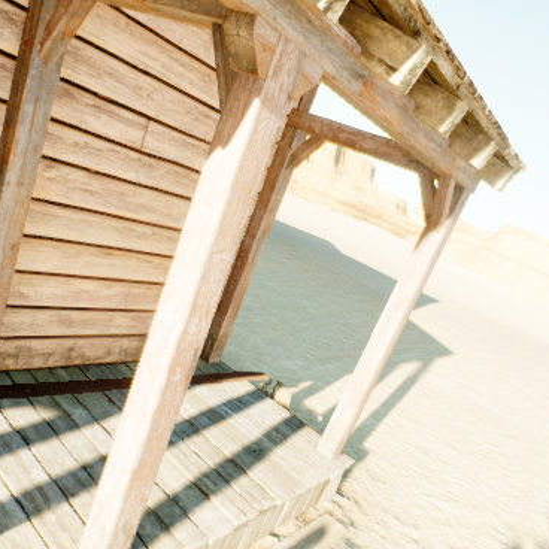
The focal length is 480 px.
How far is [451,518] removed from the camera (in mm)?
4796

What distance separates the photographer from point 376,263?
102 ft

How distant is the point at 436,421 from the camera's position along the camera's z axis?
744 centimetres

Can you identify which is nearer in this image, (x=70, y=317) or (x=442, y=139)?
(x=442, y=139)

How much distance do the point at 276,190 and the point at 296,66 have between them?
2.99 meters

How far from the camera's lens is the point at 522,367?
15354 millimetres

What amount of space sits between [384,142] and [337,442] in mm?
2698

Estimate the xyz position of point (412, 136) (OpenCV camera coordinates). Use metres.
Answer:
(0.82, -0.79, 2.83)

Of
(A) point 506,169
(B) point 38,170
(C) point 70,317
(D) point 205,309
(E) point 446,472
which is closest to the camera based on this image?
(D) point 205,309

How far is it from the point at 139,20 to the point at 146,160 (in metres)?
0.95

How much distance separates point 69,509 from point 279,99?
2461mm

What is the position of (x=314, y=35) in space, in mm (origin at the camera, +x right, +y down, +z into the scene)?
(165, -920, 1962)

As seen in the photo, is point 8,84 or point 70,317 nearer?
point 8,84

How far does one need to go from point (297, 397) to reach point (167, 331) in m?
4.55

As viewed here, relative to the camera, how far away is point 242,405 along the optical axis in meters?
4.65

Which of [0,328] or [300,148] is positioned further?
[300,148]

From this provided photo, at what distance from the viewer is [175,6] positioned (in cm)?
223

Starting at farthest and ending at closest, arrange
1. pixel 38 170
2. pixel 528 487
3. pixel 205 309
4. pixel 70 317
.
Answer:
pixel 528 487
pixel 70 317
pixel 38 170
pixel 205 309

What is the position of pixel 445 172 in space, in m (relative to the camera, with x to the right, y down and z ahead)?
(1.23, -0.71, 3.41)

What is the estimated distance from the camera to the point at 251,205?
6.84 ft

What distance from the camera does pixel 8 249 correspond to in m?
3.29

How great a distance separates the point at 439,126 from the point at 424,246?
147 cm

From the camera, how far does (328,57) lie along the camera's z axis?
81.5 inches
